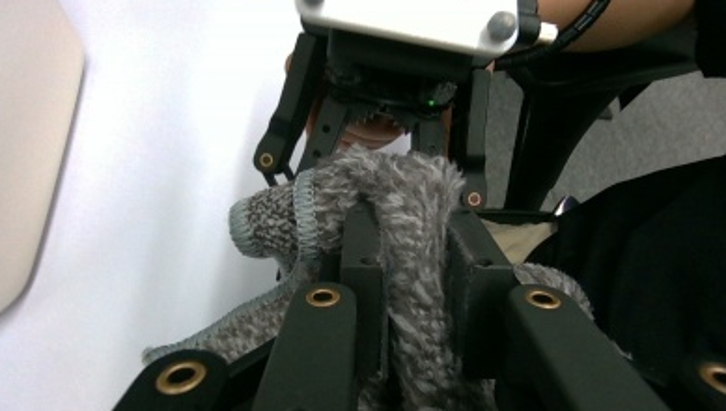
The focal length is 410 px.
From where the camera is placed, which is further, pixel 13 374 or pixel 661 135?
pixel 661 135

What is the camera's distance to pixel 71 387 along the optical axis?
22.3 cm

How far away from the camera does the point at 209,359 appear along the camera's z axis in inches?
2.39

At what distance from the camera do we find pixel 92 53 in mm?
349

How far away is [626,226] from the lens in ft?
1.23

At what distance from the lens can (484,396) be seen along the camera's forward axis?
0.08 meters

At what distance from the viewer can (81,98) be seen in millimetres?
324

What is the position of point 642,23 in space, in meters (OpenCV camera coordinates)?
(0.219, -0.142, 0.309)

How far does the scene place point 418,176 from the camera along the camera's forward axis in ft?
0.29

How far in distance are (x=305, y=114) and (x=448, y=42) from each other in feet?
0.24

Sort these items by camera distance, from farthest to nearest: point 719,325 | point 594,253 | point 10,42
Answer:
point 594,253 → point 719,325 → point 10,42

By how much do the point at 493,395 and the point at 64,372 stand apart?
248mm

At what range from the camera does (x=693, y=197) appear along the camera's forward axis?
341mm

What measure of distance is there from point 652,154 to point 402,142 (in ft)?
4.08

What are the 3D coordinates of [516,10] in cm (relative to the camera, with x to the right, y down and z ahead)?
(4.2, -5.4, 11.0)

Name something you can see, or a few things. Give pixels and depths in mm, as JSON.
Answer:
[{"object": "sock", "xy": [400, 193], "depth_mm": 86}]

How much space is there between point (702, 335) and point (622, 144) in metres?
1.15

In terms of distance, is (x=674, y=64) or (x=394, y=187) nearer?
(x=394, y=187)
